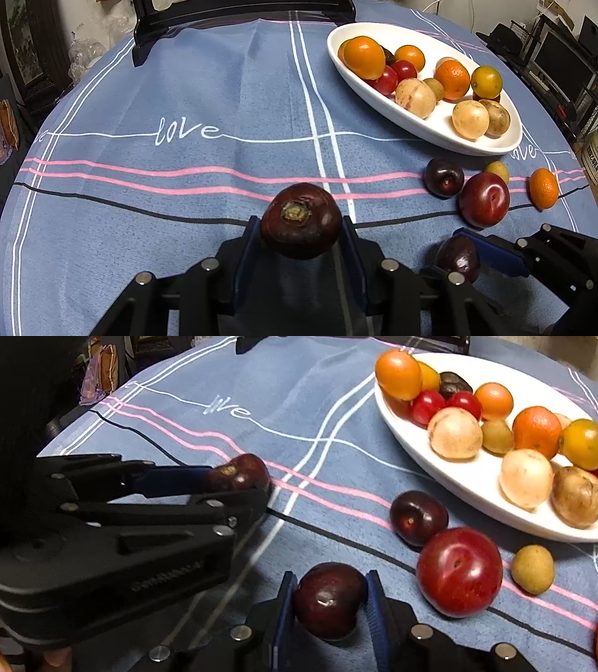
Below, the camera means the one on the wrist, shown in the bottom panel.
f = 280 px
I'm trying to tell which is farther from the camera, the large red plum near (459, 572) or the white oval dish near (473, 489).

The white oval dish is farther.

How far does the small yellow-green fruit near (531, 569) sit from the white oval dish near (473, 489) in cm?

Looks like 5.4cm.

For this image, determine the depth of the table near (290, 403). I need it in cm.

The camera is 24.8cm from the table near (290, 403).

